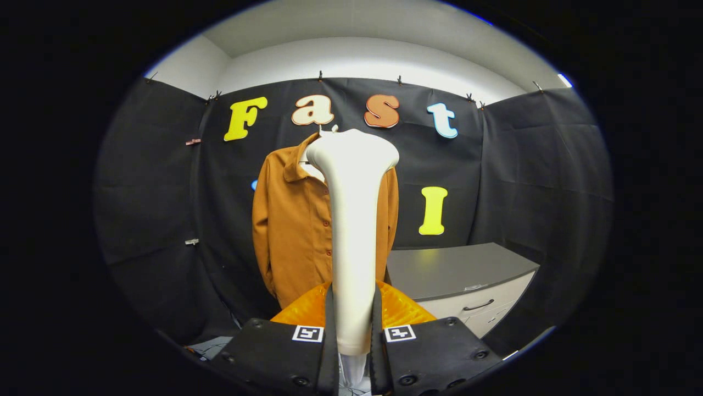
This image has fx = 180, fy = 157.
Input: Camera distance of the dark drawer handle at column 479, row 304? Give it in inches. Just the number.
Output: 12.9
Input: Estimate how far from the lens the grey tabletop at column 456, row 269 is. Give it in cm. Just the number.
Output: 43.2
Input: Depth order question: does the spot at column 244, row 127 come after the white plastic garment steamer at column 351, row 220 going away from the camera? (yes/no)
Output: yes
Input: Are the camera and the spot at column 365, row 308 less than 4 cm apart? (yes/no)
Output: no
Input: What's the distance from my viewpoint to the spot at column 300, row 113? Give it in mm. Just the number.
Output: 834
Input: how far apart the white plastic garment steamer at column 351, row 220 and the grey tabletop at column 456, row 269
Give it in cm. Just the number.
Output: 47.4
